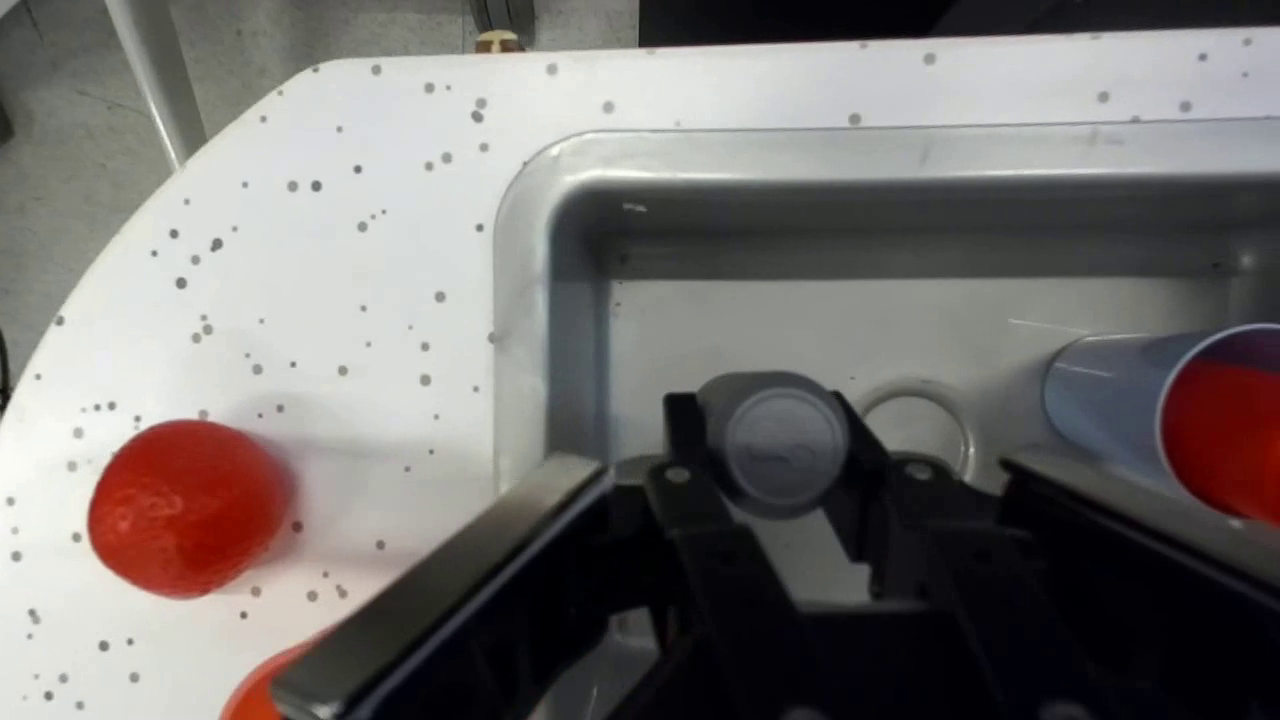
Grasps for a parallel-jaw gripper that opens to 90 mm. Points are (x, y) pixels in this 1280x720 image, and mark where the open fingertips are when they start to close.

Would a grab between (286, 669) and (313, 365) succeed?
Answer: No

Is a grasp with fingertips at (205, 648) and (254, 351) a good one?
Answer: Yes

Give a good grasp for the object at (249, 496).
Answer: [[205, 371], [227, 622]]

